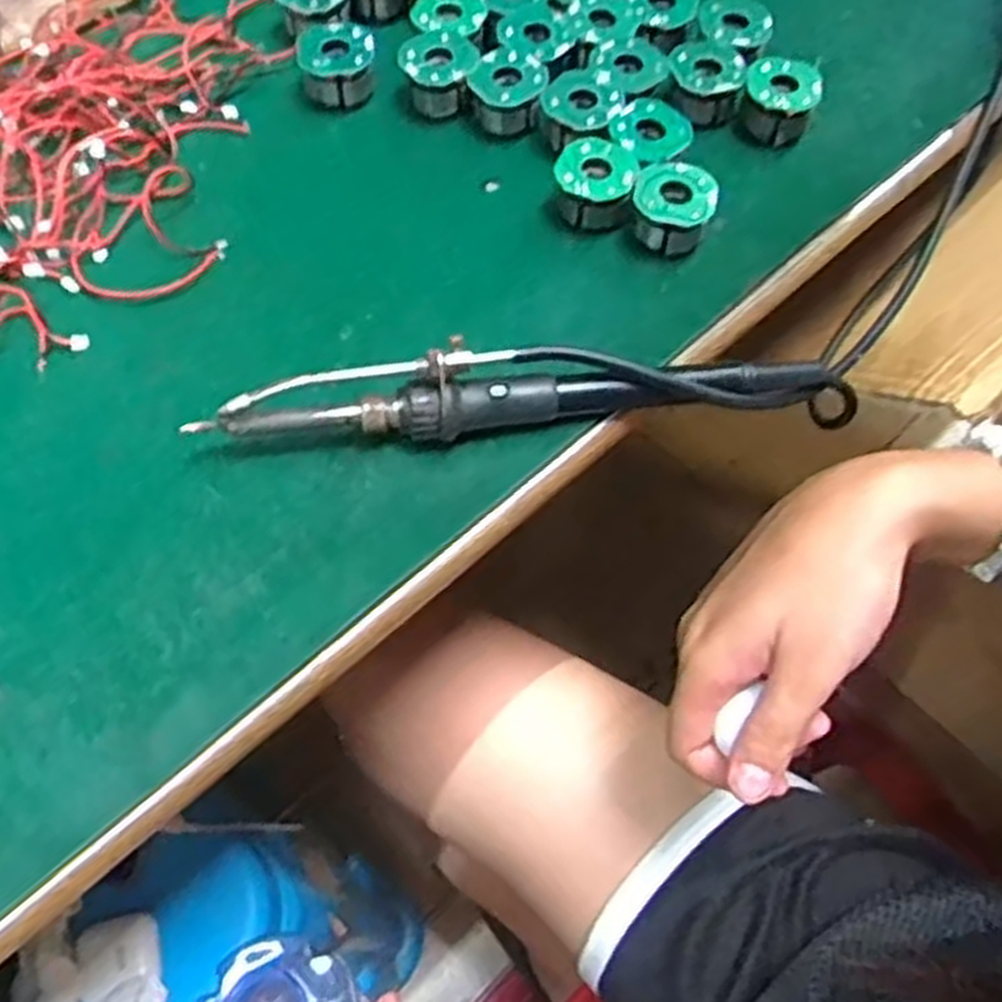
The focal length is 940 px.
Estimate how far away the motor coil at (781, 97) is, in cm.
38.8
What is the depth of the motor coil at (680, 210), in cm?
36.0
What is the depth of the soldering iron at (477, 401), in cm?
31.3
